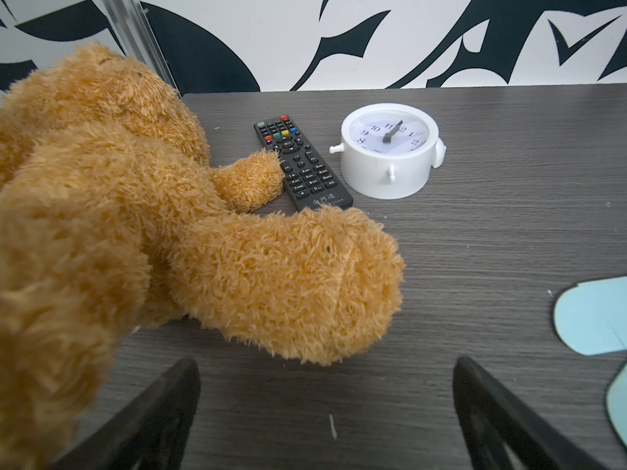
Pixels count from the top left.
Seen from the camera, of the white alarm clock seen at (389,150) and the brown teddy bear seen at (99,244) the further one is the white alarm clock.
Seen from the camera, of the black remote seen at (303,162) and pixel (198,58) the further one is pixel (198,58).
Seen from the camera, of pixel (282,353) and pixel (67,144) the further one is pixel (67,144).
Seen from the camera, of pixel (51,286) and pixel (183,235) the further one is pixel (183,235).
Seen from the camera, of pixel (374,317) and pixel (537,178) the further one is pixel (537,178).
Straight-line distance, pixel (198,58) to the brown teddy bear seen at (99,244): 42.6 cm.
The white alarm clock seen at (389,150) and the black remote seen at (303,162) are 8.0 cm apart.
